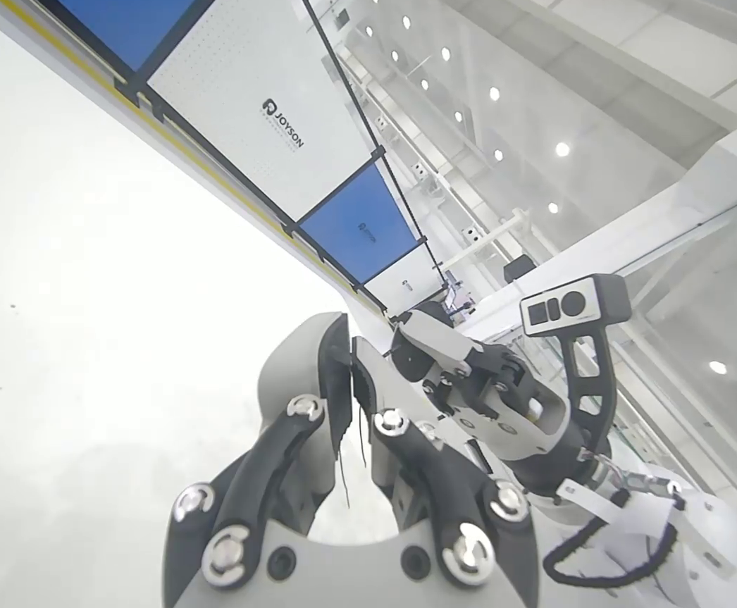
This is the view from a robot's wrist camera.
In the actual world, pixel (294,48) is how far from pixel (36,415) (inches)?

about 72.0 in

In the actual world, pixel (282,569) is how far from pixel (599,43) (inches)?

about 167.3 in

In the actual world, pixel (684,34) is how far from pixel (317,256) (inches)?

about 130.1 in

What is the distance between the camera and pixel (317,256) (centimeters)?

about 252.6 cm

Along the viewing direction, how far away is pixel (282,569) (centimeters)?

about 5.6 cm

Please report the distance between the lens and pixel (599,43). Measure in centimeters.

about 303.7 cm

